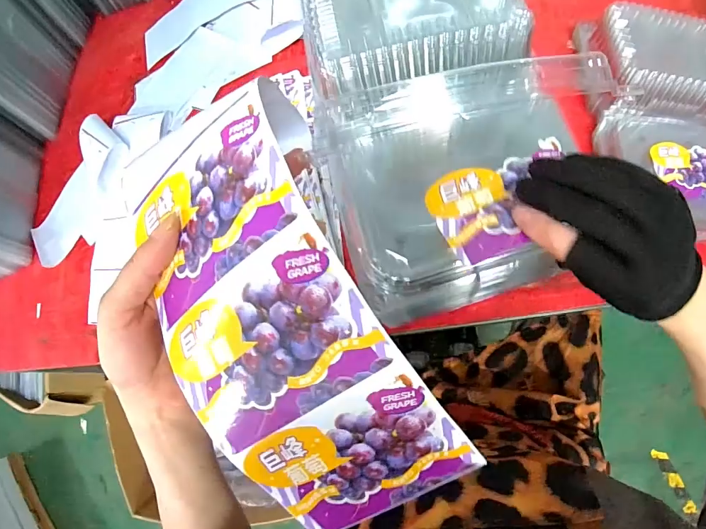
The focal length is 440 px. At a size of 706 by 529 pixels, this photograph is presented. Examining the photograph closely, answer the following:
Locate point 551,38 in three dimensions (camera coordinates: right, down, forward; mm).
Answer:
(256, -331, 511)

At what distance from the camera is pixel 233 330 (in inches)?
7.50

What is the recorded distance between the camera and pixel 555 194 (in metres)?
0.227

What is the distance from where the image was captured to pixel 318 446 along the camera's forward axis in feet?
0.638

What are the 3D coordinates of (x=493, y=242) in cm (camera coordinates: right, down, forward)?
(8.2, -1.4, 24.6)

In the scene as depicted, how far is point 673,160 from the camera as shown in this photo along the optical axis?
36.8cm

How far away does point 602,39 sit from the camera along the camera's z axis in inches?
16.17

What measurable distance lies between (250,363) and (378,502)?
0.097 metres

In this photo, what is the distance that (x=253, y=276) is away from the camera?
0.606 feet

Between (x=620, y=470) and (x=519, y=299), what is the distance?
1.241m

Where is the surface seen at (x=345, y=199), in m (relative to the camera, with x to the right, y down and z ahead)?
(-0.007, -0.051, 0.341)

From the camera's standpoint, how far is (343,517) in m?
0.208

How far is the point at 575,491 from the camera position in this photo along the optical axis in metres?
0.239

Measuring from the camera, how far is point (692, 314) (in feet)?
0.787
